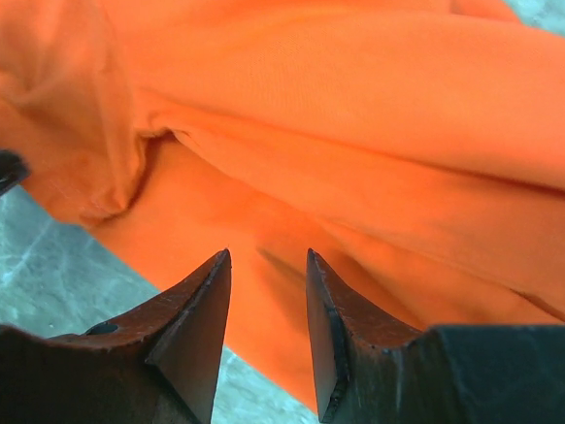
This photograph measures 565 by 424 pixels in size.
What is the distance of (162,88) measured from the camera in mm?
154

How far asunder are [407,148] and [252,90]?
0.191ft

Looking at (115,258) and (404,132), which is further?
(115,258)

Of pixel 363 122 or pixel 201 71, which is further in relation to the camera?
pixel 201 71

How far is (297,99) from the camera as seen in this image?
13.2 cm

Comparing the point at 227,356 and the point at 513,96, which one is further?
the point at 227,356

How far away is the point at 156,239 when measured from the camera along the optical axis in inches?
7.39

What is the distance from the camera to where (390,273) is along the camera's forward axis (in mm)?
147

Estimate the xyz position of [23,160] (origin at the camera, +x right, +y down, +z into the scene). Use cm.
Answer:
(-11.9, -2.4, 17.3)

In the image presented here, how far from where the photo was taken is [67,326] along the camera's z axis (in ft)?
0.793

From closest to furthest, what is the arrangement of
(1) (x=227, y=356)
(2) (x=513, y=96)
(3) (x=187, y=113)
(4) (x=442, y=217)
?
1. (2) (x=513, y=96)
2. (4) (x=442, y=217)
3. (3) (x=187, y=113)
4. (1) (x=227, y=356)

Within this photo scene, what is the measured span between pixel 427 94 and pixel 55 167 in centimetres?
19.1

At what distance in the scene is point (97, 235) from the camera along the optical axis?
0.206 m

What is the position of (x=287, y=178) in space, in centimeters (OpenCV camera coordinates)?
(0.2, -1.3, 14.6)

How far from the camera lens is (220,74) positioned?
144mm

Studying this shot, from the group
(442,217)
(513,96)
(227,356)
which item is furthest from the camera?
(227,356)

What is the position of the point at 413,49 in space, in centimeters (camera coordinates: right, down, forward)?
(4.0, -4.9, 11.6)

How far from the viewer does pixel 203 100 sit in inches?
5.82

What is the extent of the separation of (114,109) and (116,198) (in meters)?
0.044

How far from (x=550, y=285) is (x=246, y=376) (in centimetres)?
14.4

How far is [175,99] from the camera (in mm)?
154

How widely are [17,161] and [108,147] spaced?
0.039 m

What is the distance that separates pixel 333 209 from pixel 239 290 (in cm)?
6.4
